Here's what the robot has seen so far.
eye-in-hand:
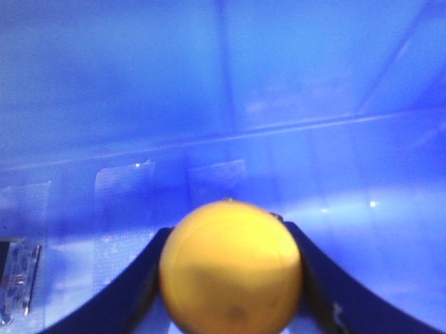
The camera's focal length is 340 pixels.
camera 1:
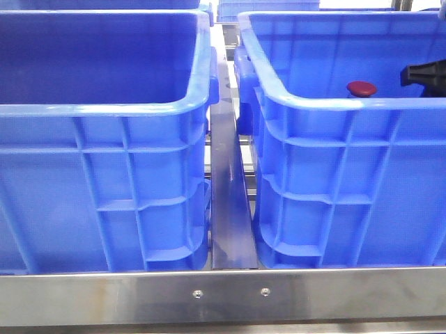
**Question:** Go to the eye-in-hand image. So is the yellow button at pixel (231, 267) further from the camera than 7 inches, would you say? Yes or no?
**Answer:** no

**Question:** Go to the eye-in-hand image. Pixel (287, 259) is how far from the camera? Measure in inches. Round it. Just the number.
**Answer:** 3

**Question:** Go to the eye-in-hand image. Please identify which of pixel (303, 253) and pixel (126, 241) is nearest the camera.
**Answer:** pixel (303, 253)

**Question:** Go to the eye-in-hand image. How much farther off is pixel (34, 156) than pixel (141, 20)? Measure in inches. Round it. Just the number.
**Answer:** 3

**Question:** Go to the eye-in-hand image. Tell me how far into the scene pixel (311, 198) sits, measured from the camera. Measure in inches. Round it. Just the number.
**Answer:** 7

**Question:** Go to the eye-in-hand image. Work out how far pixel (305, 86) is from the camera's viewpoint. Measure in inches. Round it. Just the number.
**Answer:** 6

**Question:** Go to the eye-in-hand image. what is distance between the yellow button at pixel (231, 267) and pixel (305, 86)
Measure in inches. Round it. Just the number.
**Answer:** 4

